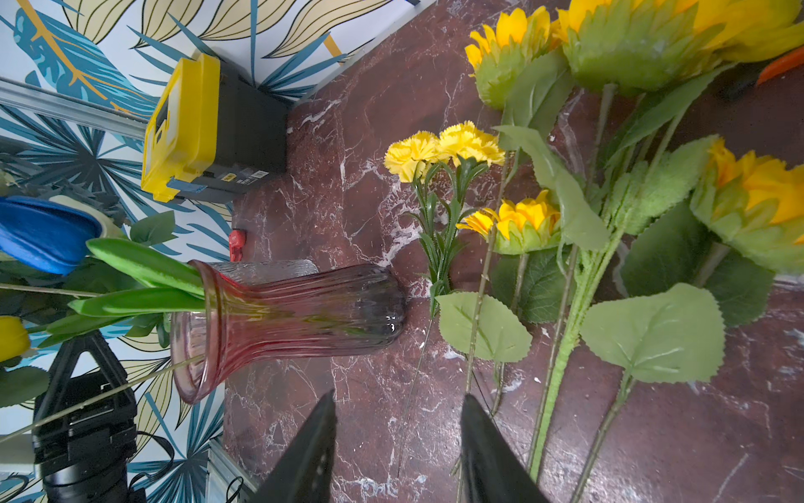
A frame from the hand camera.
left or right of the gripper, the tall yellow sunflower at x=503, y=51?
[A] right
[B] left
Answer:
A
The broad leaf at x=584, y=231: how far in front of the fingers, along the direction the hand points?
[A] 0.040 m
[B] 0.109 m
[C] 0.024 m
[D] 0.066 m
Answer:
B
Determine whether the green stem at x=626, y=385 is positioned to the right of the gripper in the frame.
[A] Yes
[B] No
Answer:
A
